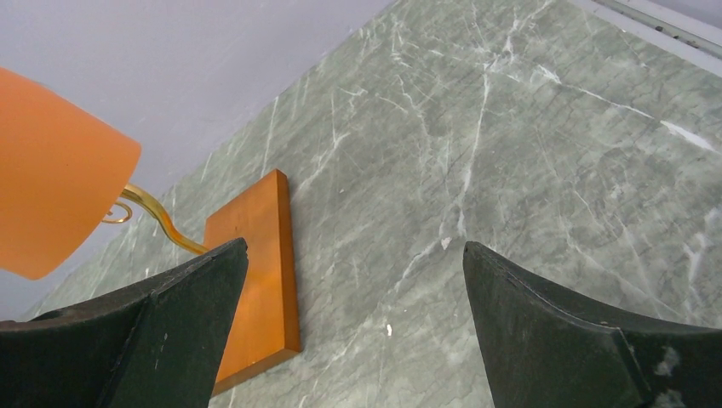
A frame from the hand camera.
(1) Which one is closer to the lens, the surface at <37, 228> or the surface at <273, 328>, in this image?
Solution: surface at <37, 228>
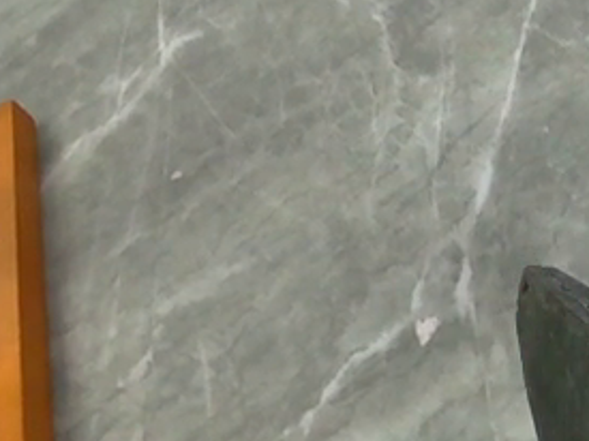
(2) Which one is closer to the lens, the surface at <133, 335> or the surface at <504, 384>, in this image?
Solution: surface at <504, 384>
